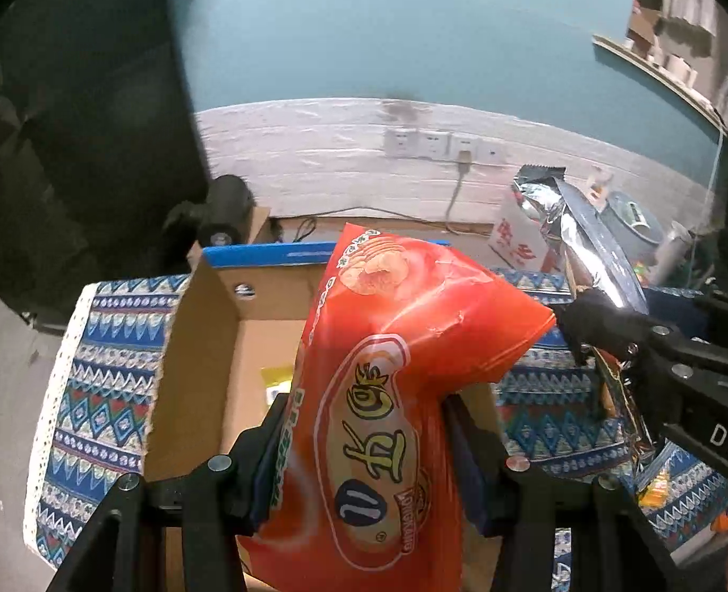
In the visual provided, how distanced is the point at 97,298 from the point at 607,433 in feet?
2.28

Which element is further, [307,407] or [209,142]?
[209,142]

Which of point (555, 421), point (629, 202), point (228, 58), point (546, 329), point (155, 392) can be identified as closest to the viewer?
point (546, 329)

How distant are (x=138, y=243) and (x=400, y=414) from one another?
0.71 metres

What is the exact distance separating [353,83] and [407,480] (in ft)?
2.67

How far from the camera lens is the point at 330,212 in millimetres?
984

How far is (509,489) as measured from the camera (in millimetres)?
65

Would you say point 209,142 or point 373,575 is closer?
point 373,575

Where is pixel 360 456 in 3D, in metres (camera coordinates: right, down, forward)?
(-0.001, 0.040, 0.075)

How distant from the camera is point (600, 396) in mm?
298

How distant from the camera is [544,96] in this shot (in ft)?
2.10

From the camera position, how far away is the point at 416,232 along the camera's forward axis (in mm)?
996

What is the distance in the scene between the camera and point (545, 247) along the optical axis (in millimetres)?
757

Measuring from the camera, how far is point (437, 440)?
9.4cm

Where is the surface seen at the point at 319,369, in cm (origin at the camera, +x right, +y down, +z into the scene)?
(-1.2, 2.0, 8.5)

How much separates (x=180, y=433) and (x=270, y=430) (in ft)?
0.56

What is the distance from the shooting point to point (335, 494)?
70 mm

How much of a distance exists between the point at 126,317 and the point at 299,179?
25.95 inches

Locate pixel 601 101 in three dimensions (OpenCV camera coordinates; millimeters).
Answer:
(659, -561, 607)

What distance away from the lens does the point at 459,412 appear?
0.10 meters

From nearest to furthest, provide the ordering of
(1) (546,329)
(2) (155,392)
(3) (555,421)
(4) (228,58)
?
(1) (546,329), (2) (155,392), (3) (555,421), (4) (228,58)

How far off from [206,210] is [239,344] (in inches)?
21.77

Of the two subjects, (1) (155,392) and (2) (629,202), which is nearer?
(1) (155,392)
